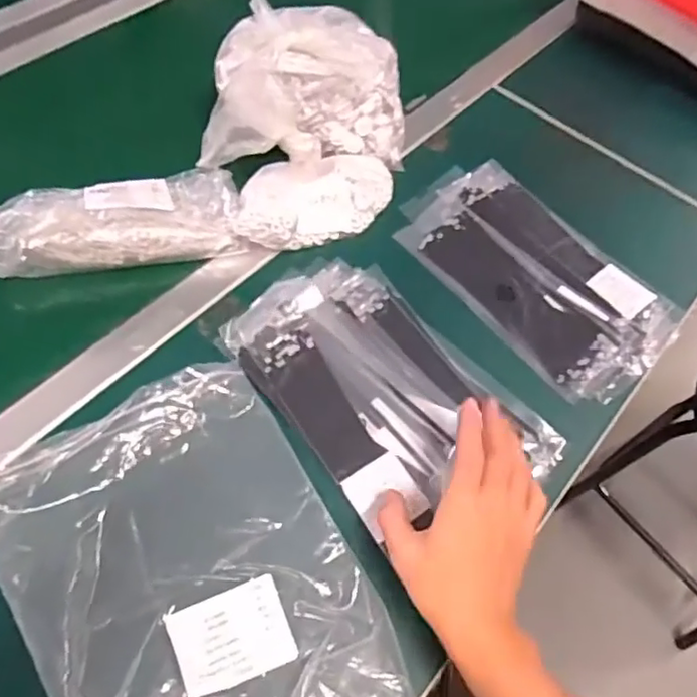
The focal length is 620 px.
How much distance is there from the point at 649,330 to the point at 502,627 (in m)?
0.334

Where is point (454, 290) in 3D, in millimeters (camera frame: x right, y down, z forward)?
(105, -57, 619)

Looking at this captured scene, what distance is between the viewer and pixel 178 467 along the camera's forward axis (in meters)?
0.494

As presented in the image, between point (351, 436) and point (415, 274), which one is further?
point (415, 274)

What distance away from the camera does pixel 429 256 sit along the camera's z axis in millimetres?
640

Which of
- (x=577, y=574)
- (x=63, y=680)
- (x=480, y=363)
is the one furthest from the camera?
(x=577, y=574)

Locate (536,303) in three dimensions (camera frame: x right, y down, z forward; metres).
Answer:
(0.184, -0.044, 0.613)

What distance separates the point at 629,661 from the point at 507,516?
0.907 metres

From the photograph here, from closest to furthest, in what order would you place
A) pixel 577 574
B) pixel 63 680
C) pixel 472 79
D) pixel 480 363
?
pixel 63 680
pixel 480 363
pixel 472 79
pixel 577 574

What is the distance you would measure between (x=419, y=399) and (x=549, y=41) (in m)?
0.623

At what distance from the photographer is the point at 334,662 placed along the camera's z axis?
42.6 cm

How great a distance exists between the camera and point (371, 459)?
0.508 m

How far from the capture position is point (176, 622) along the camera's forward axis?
0.435m

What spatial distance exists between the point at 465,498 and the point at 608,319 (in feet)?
0.899

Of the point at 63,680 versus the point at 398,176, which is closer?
the point at 63,680

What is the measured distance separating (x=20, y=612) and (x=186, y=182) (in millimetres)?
426

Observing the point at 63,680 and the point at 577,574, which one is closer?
the point at 63,680

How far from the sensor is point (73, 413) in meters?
0.511

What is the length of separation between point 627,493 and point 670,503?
8.5 cm

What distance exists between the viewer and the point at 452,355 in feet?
1.845

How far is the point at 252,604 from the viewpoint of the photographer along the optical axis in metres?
0.448

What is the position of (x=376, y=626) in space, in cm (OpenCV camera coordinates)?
(2.0, 19.9, 44.5)

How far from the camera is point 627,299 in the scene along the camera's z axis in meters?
0.616
